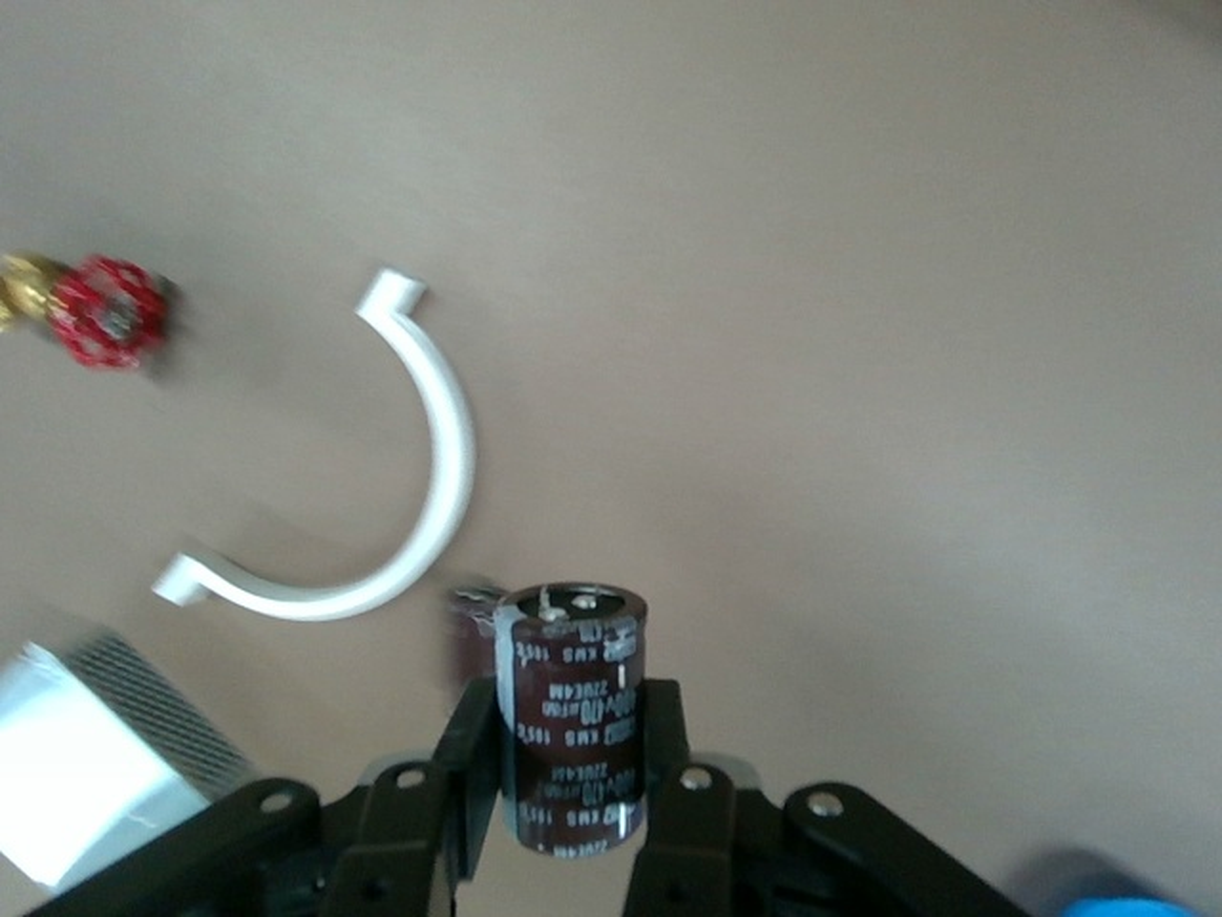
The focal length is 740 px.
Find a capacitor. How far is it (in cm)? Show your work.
Pixel: (569, 713)
Edge pixels: (568, 583), (568, 856)
Span in pixels = 856 - 583 = 273 px
Physical span: about 5.2 cm
Depth = focal length * physical span / span in pixels = 740 * 5.2 / 273 = 14.1 cm
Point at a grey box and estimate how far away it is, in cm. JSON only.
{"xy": [86, 763], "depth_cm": 35.9}
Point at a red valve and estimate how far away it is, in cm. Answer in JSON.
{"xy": [105, 312], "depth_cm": 32.6}
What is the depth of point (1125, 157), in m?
0.34
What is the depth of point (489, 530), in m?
0.37
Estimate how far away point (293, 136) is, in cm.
34.8
